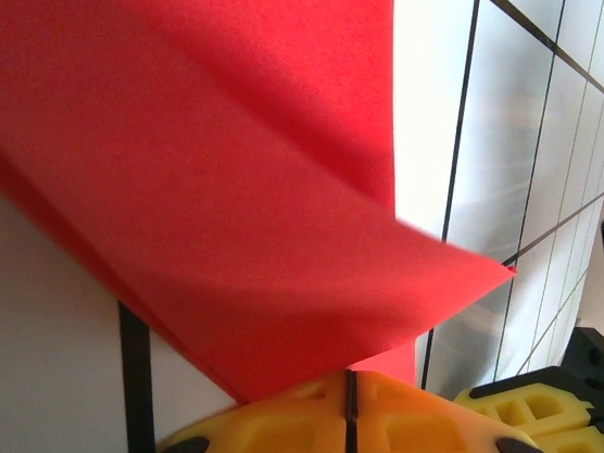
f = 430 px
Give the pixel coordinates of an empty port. Not in frame
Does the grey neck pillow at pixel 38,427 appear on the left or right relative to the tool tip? Grey neck pillow not found
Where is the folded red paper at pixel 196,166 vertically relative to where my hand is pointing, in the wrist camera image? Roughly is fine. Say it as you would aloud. Up: two inches
